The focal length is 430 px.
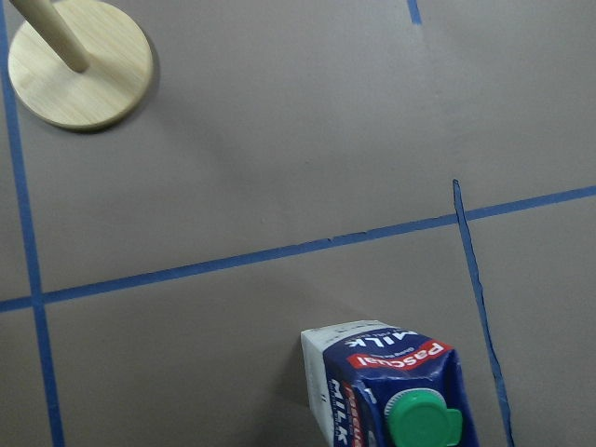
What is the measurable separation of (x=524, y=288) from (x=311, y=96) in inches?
11.13

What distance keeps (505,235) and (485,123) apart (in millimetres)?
115

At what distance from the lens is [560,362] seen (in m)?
0.423

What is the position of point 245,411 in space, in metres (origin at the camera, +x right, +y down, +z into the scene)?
(-0.047, 0.165, 0.387)

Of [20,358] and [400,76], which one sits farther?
[400,76]

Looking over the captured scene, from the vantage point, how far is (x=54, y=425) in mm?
369

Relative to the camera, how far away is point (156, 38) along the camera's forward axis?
1.359ft

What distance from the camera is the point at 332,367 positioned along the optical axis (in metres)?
0.271

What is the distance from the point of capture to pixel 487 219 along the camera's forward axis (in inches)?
16.96

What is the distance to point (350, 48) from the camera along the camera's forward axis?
43.4cm

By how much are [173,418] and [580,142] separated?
484mm

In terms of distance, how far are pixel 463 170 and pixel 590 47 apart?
8.17 inches

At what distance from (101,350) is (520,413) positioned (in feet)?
1.287

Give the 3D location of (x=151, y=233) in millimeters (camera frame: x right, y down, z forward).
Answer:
(-134, 7, 394)

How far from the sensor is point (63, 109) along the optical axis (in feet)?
1.270

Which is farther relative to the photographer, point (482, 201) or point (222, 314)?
point (482, 201)

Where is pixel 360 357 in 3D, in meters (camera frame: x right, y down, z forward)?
(0.036, 0.075, 0.248)

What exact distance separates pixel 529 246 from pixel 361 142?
0.649 ft

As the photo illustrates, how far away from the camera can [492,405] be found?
41.1 centimetres

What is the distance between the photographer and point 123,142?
1.313ft
